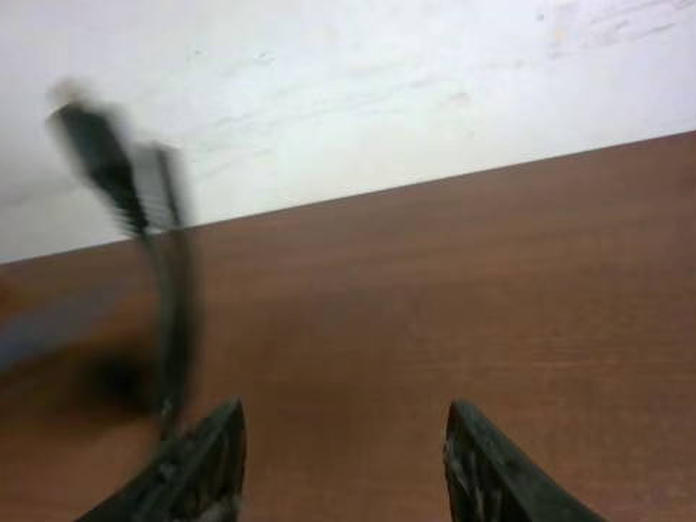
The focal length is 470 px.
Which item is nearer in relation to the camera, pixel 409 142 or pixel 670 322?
pixel 670 322

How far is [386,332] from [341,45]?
10.96 inches

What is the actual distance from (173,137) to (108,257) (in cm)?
29.3

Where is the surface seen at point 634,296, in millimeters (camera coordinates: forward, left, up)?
(374, -227, -28)

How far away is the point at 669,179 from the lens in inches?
16.89

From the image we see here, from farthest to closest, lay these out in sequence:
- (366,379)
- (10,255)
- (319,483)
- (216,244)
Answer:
(10,255) → (216,244) → (366,379) → (319,483)

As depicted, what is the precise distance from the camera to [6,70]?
21.53 inches

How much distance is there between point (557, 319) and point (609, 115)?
0.712 feet

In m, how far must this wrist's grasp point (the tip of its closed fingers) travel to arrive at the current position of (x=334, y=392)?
0.346

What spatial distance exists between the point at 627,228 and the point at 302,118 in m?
0.342

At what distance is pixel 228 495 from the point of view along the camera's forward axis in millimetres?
86

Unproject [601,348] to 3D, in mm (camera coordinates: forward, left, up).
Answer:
(359, -193, -67)

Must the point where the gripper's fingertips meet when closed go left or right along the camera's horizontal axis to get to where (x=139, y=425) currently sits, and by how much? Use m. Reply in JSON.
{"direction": "left", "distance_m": 0.223}

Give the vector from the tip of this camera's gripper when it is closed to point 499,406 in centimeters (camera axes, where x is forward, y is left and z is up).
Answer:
(26.7, -11.7, -7.7)

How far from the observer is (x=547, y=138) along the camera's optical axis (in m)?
0.488

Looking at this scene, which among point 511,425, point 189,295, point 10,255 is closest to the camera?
point 511,425

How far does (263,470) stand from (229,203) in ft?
1.230

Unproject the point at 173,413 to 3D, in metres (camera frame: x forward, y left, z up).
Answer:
(0.492, 0.184, -0.161)

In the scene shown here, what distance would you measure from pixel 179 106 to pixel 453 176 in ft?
1.079

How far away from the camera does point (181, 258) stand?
0.673 metres

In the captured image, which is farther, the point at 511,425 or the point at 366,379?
the point at 366,379

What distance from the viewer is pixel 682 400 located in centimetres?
31.6

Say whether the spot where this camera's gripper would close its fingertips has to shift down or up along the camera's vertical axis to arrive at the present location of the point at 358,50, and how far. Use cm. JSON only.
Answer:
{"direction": "up", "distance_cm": 23.7}

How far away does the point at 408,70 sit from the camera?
1.500 feet

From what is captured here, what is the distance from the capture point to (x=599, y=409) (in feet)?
1.093

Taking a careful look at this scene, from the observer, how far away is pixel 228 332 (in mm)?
537

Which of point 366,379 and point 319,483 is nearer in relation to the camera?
point 319,483
